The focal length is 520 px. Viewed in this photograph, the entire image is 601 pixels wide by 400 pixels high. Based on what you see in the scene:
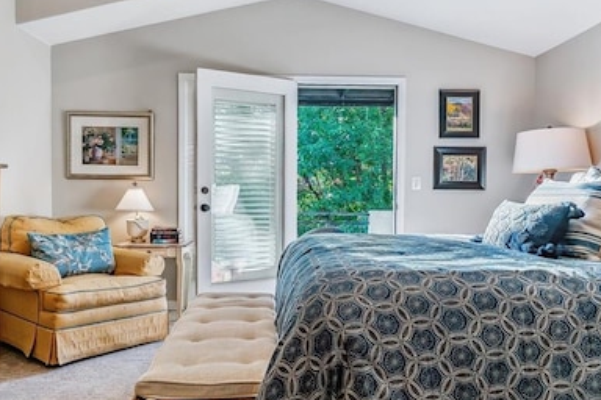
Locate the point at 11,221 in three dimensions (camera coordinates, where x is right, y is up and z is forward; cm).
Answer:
(-199, -14, 355)

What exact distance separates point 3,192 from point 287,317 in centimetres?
295

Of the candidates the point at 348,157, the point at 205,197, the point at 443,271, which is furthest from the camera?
the point at 348,157

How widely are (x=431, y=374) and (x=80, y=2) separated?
3677 millimetres

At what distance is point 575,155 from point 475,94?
1135mm

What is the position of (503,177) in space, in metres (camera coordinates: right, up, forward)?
(1.79, 0.20, 4.55)

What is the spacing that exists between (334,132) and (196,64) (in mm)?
3148

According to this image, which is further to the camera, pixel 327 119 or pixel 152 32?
pixel 327 119

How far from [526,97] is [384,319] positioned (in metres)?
3.87

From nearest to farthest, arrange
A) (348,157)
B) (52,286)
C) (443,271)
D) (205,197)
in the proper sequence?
1. (443,271)
2. (52,286)
3. (205,197)
4. (348,157)

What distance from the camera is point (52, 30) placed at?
4026 millimetres

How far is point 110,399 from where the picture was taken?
253cm

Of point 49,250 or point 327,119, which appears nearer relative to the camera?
point 49,250

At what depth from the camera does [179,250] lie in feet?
13.1

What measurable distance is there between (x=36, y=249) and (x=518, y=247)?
2.83 metres

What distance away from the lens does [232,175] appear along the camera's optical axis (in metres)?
4.29

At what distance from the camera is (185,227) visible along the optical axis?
4.40 meters

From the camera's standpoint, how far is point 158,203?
4.41m

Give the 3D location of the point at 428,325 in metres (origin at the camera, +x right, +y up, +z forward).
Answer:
(0.33, -0.32, 1.33)

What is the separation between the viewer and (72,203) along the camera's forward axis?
4374 mm

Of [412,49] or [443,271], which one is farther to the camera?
[412,49]

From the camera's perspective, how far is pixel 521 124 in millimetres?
4550

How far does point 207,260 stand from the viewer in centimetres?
414
